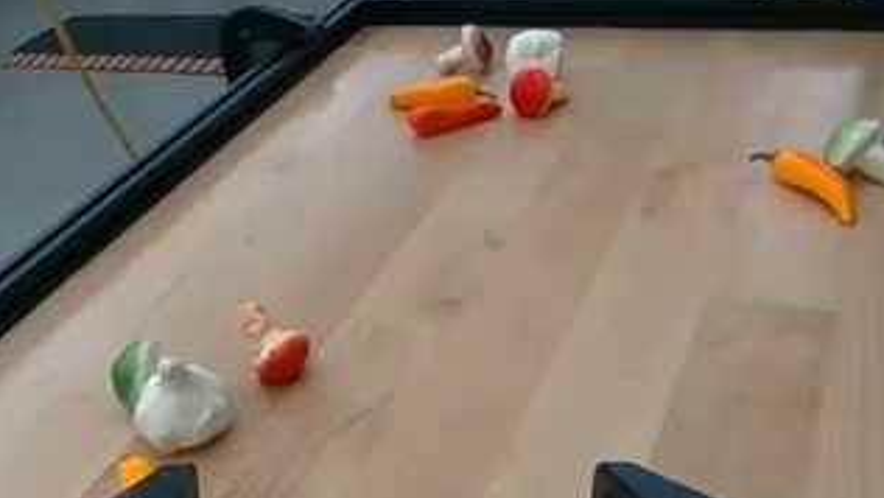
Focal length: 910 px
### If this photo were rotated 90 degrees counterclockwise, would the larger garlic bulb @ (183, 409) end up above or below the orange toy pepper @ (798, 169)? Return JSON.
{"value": "below"}

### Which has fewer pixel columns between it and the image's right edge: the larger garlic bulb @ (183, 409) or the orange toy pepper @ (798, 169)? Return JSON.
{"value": "the orange toy pepper"}

